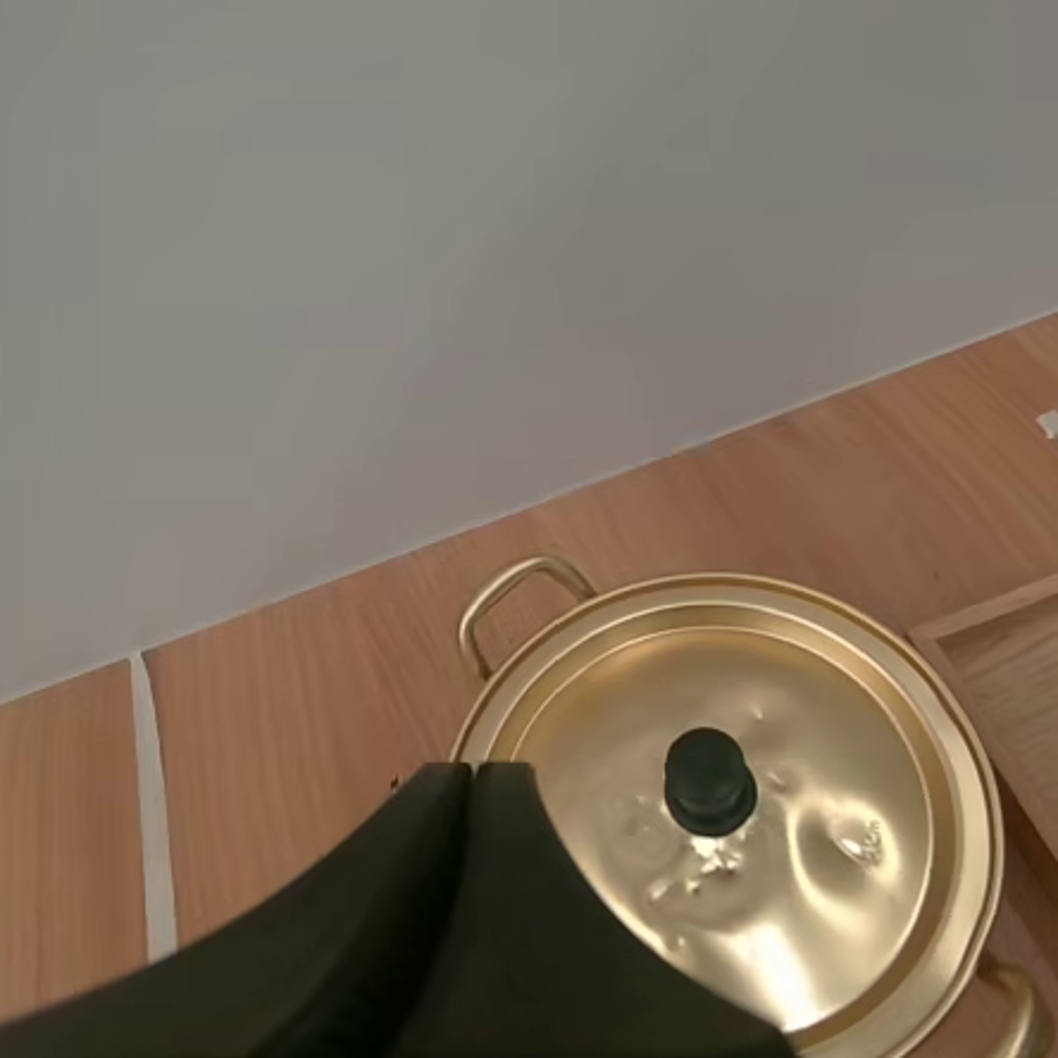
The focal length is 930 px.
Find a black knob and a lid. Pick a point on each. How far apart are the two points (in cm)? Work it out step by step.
Black knob: at (708, 780), depth ≈ 26.0 cm
Lid: at (766, 787), depth ≈ 28.2 cm
Difference across the image ≈ 2.2 cm
Depth difference = 28.2 − 26.0 = 2.2 cm
Distance = √(difference across the image² + depth difference²) = √(2.2² + 2.2²) = 3.1 cm
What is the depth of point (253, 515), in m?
0.410
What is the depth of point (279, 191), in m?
0.301
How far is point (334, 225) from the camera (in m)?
0.317
